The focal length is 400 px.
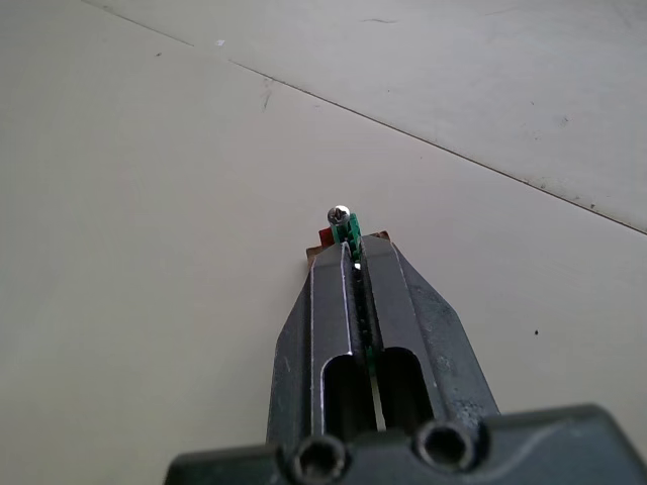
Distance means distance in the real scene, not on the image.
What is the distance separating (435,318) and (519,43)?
14.9 centimetres

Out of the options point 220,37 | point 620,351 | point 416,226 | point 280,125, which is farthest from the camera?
point 220,37

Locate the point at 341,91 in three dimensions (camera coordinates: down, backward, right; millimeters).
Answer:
(-64, -170, 7)

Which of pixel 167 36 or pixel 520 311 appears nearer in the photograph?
pixel 520 311

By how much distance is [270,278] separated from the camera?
12.9 centimetres

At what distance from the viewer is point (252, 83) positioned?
0.182 metres

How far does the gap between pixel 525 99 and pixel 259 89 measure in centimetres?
11.1

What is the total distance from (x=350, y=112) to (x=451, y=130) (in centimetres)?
4.1

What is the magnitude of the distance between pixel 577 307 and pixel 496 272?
23 millimetres

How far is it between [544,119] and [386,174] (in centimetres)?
6.1

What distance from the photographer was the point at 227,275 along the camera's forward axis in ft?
0.431

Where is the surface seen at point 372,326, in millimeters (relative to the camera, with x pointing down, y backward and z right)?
(15, -69, 8)

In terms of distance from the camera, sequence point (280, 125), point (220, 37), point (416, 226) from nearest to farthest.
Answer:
point (416, 226) < point (280, 125) < point (220, 37)

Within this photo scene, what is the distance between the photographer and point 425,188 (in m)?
0.139

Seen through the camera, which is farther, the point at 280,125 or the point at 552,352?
the point at 280,125

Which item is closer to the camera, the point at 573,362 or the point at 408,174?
the point at 573,362

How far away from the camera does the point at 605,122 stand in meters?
0.138

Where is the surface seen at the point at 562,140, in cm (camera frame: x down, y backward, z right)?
(-3.5, -13.8, 8.4)

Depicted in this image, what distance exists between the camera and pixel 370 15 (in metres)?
0.190

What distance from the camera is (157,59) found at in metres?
0.206

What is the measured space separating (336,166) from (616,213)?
0.305ft

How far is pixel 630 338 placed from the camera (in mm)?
103

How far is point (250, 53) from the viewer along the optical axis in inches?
7.63
